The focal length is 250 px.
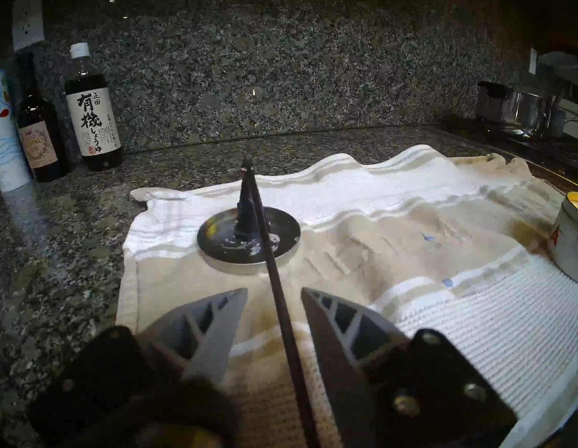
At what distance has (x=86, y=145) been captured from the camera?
337mm

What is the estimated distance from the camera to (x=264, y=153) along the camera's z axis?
42.8 cm

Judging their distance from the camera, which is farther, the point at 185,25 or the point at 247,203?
the point at 185,25

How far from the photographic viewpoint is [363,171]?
31.8 cm

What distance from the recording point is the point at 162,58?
391 mm

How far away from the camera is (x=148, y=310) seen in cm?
14.0

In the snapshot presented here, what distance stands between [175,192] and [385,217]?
0.691ft

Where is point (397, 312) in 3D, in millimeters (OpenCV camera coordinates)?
(60, 48, 134)

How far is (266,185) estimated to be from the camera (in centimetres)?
29.5

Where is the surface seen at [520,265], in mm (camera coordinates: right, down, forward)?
(179, 32, 171)

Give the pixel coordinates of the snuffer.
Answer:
(278, 305)

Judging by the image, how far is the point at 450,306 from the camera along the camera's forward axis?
0.14 m

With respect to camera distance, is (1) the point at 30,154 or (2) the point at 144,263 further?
(1) the point at 30,154

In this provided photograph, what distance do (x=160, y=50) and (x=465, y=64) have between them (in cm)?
82.0

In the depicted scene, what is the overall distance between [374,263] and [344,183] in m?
0.15

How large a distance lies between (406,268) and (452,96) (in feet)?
2.57

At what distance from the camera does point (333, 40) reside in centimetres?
49.2

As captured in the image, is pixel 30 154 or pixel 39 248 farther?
pixel 30 154
